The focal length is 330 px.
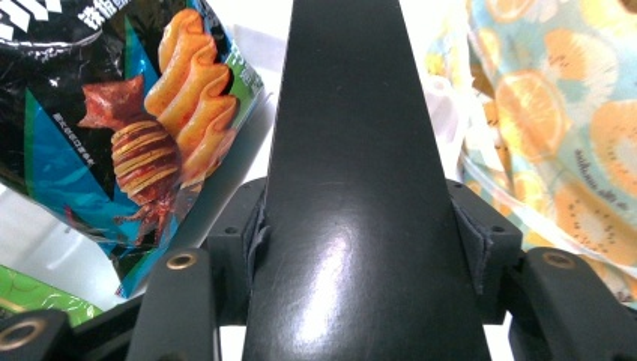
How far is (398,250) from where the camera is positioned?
78mm

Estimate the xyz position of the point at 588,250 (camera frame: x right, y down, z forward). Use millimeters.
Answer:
(137, 35, 164)

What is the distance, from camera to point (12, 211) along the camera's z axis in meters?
0.17

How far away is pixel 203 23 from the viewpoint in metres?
0.16

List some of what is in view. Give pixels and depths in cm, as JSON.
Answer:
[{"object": "chips bag", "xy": [135, 128], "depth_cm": 13.4}, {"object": "box", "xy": [353, 187], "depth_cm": 8.9}]

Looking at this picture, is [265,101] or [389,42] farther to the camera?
[265,101]

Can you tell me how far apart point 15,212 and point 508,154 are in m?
0.28

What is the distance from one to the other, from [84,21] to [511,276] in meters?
0.15

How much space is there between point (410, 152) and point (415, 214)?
21 millimetres

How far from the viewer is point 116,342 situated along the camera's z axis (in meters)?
0.06

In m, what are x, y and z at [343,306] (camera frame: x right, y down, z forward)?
(0.005, 0.027, 0.070)

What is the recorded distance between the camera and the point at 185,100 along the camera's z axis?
0.15 metres

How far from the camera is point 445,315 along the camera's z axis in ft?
0.23

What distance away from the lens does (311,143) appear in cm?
9.8

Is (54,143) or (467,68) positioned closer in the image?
(54,143)

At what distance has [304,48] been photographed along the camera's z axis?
146mm

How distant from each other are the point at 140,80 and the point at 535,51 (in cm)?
19.4

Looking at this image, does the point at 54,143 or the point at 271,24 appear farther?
the point at 271,24
